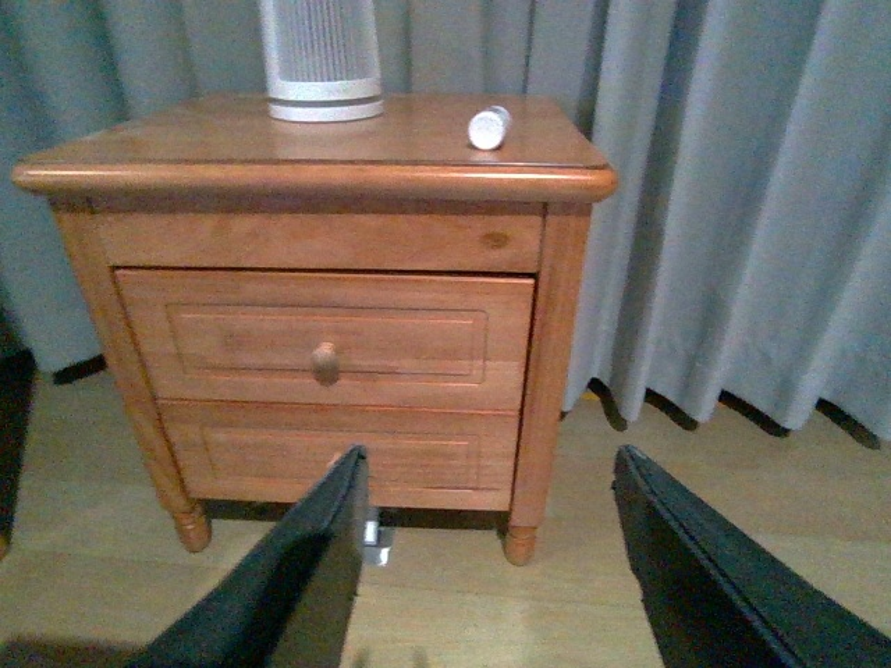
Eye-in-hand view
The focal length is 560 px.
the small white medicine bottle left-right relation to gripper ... right
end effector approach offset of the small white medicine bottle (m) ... 0.41
